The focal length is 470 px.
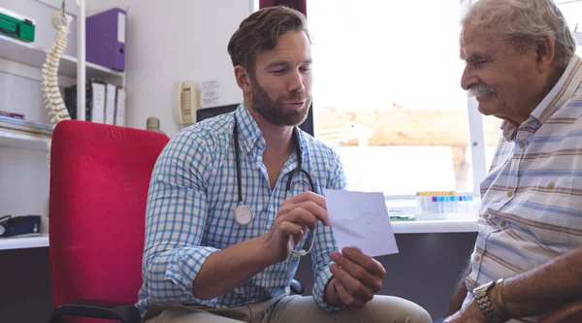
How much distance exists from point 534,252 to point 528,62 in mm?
423

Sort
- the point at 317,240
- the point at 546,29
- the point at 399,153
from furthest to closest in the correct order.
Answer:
the point at 399,153 > the point at 317,240 > the point at 546,29

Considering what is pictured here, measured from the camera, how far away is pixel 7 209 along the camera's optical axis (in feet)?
7.50

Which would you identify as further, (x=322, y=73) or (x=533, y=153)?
(x=322, y=73)

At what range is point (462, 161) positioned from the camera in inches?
89.0

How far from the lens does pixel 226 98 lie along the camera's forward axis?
2.49 metres

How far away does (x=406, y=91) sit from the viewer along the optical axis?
238 cm

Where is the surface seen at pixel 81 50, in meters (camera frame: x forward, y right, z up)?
(2.33, -1.03, 0.54)

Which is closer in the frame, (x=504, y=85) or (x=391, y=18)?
(x=504, y=85)

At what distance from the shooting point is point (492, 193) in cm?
119

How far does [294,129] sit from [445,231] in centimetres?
66

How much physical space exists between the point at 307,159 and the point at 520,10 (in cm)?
64

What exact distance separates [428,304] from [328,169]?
1.12 meters

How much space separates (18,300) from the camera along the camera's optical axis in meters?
2.28

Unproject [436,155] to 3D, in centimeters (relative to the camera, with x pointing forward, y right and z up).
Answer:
(233, 71, 3)

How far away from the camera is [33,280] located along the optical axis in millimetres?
2342

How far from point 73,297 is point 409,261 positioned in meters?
1.52

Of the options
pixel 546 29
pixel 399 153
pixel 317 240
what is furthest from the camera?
pixel 399 153

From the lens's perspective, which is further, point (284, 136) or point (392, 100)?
point (392, 100)

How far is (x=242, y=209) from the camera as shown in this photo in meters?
1.17

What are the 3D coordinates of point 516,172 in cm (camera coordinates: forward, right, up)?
(108, 52, -2)

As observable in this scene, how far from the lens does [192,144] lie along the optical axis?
3.86 ft

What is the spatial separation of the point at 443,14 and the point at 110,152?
174 centimetres
